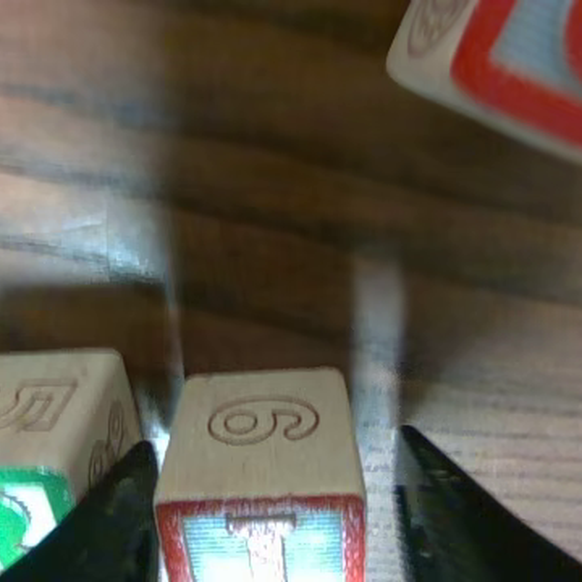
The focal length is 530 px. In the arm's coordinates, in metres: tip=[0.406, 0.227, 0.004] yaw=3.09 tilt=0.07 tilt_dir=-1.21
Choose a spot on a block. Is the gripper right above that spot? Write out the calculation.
Block: at (259, 498)
Where the gripper would land: (262, 480)
Offset right in the picture: about 0.000 m
Offset up in the picture: about 0.013 m (measured in the arm's xy plane; from this camera angle, the point appears below the landing spot)
Picture right, in the arm's axes = (cos(yaw), sin(yaw)) = (cos(3.09), sin(3.09)) = (-0.999, 0.052)
Picture up, in the arm's axes = (-sin(yaw), cos(yaw)) = (-0.052, -0.999)
Move = offset right * picture right + offset up * picture up = 0.000 * (-0.999, 0.052) + 0.013 * (-0.052, -0.999) = (-0.001, -0.013) m
Target = tip + move = (0.406, 0.227) + (-0.001, -0.013) = (0.405, 0.214) m
Distance to move = sqrt((-0.001)^2 + (-0.013)^2) = 0.013 m
Lined up (within 0.02 m)? 0.013 < 0.02, so yes
